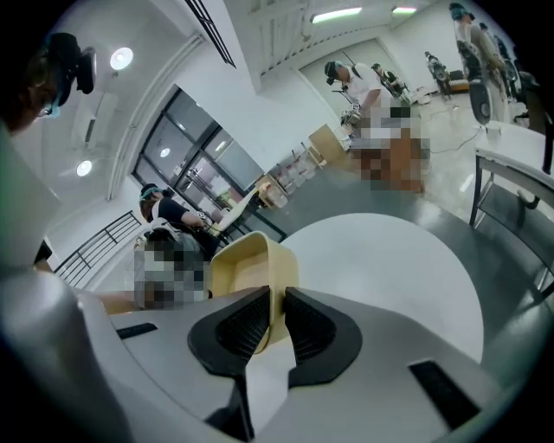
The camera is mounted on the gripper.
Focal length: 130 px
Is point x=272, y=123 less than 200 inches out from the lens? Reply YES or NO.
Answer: YES
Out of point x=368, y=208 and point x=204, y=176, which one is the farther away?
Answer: point x=204, y=176
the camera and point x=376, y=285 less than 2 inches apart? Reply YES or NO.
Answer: NO
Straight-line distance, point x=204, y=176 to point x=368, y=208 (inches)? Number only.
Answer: 165.0
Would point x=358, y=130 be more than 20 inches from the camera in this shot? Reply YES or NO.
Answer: YES
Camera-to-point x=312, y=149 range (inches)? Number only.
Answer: 121.1
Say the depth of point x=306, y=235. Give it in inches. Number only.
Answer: 13.1
